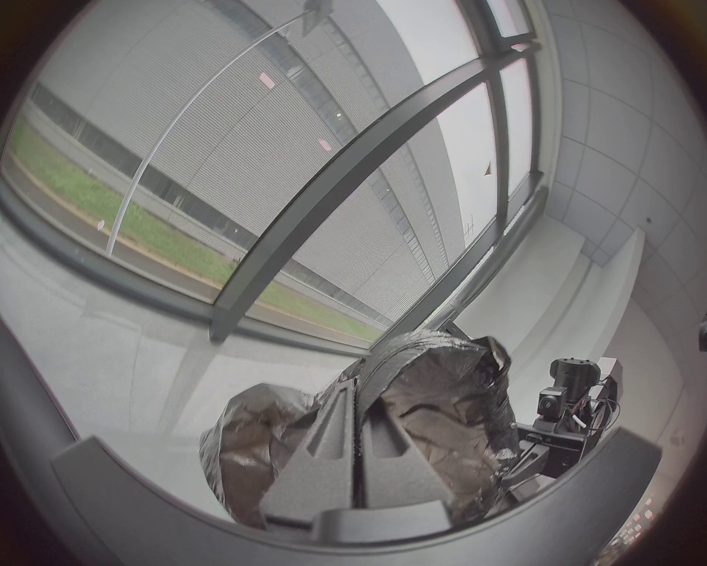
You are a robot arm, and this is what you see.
i need the depth for pixel column 192, row 209

0.47 metres

Say how far pixel column 192, row 209 is from pixel column 360, row 171.

0.57 metres

Tell me how far it is between pixel column 329, row 187 and pixel column 438, row 139.

0.64 metres

how far away is pixel column 376, row 344 from the camera in this shot

1.76 metres

Depth of pixel column 360, row 171 from the viewer?

0.57 metres

